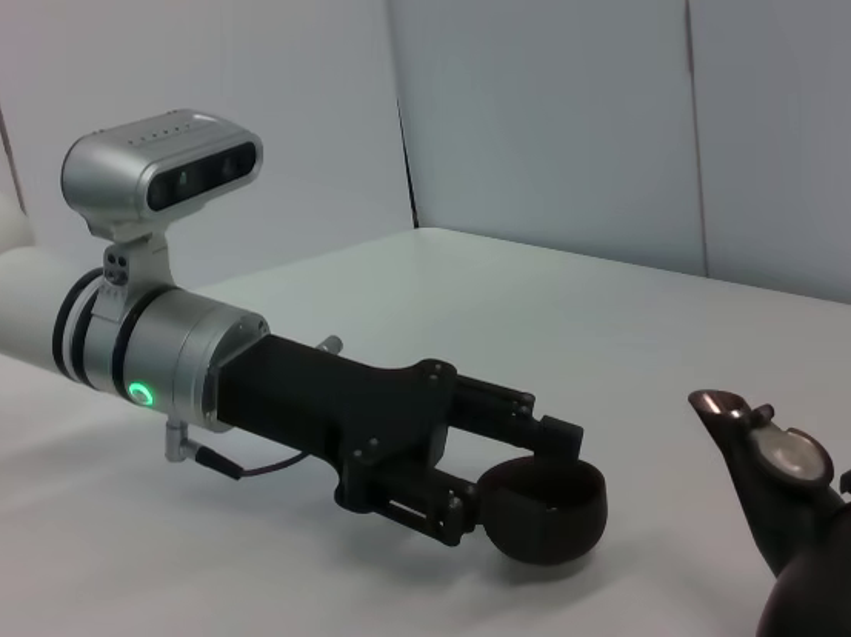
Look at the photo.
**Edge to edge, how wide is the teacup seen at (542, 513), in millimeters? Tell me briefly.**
To grasp the teacup seen at (542, 513), the gripper must open about 51 mm.

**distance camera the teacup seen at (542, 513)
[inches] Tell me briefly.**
In this image, the depth of the teacup seen at (542, 513) is roughly 13.8 in.

